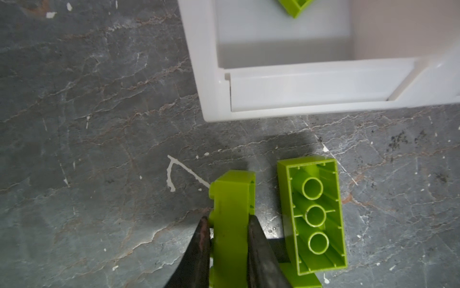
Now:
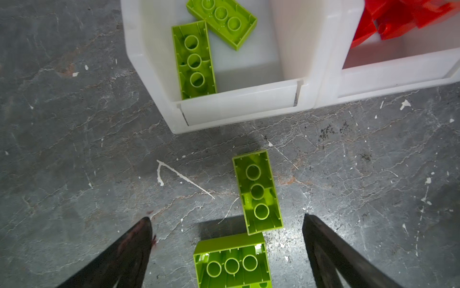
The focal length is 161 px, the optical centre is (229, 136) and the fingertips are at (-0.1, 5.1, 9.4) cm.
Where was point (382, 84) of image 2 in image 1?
out of view
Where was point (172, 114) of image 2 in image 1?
[215, 90]
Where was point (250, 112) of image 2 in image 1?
[323, 102]
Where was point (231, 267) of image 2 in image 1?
out of view
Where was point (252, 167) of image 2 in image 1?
[311, 181]
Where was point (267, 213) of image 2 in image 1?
[326, 247]
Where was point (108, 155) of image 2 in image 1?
[96, 141]
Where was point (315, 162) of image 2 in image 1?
[380, 178]
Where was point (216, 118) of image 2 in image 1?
[274, 105]
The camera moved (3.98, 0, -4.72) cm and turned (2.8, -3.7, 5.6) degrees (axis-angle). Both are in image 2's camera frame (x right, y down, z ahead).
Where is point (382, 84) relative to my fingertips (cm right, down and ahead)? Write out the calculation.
In image 1: out of view, so can't triangulate
Depth ≈ 12.6 cm
Right of the camera ≈ 12.0 cm
Down from the camera ≈ -3.8 cm
Offset = (right, down, depth) - fingertips = (12.0, -3.8, 12.6) - (-0.1, 5.1, 9.4) = (12.1, -8.9, 3.2) cm
Between the fingers? no
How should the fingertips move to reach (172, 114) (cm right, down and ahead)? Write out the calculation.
In image 1: (215, 90)
Lens distortion: small
Corrected for the turn = (215, 90) rotated by (-2.8, 3.7, -5.6) degrees = (222, 100)
Parallax in x = 222 - 172 = 50 px
Pixels from centre = 222 - 229 = -7 px
Depth = (focal length · move right - pixels from centre · move ahead) / parallax = (161 · 3.98 - (-7) · (-4.72)) / 50 = (640.78 - 33.04) / 50 = 607.74 / 50 = 12.2 cm
Right of the camera = (x - centre x) · depth / focal length = (172 - 229) · 12.2 / 161 = -4.3 cm
Down from the camera = (y - centre y) · depth / focal length = (114 - 136) · 12.2 / 161 = -1.7 cm
Offset = (right, down, depth) - fingertips = (-4.3, -1.7, 12.2) - (-0.1, 5.1, 9.4) = (-4.2, -6.8, 2.8) cm
Between the fingers? no
